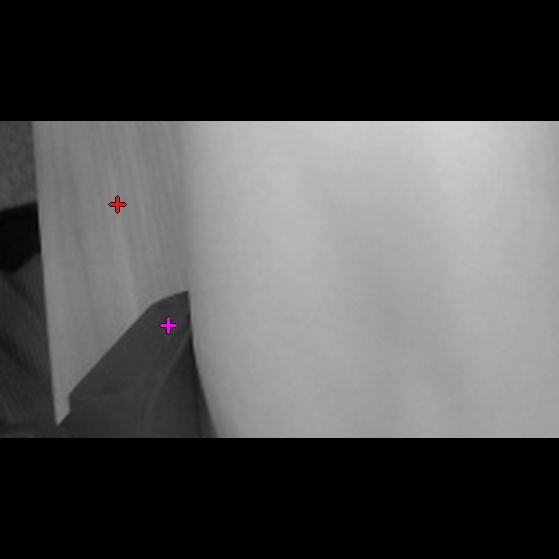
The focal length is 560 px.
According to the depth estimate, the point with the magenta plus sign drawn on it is 7.6 centimeters from the camera.
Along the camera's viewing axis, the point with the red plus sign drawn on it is 20.7 centimeters out.
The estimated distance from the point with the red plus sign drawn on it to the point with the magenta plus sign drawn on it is 14.1 centimeters.
